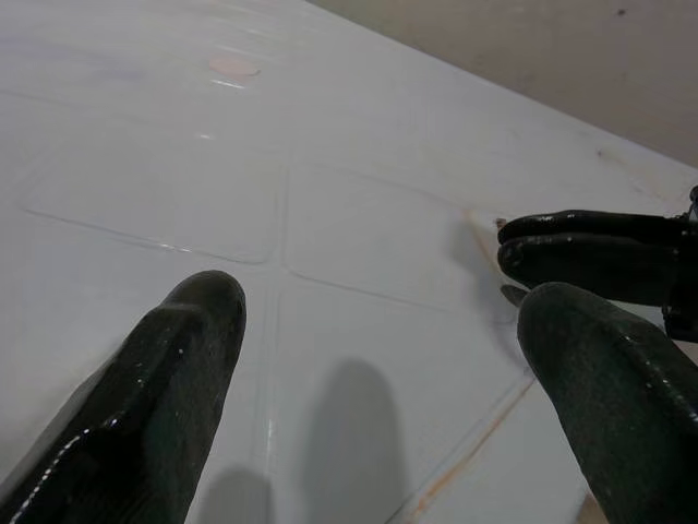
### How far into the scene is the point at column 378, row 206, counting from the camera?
24.5 cm

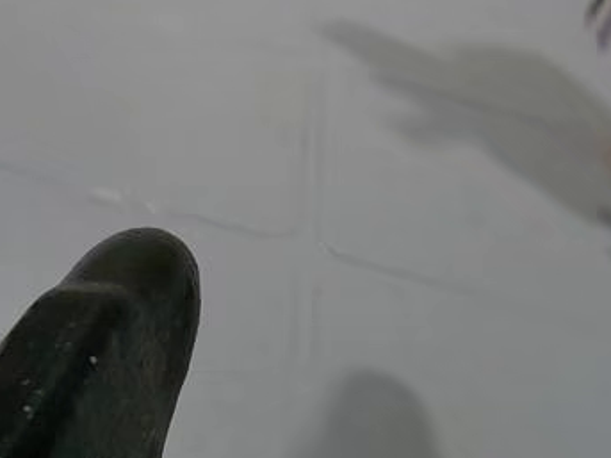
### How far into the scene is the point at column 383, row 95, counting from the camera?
26.5 cm

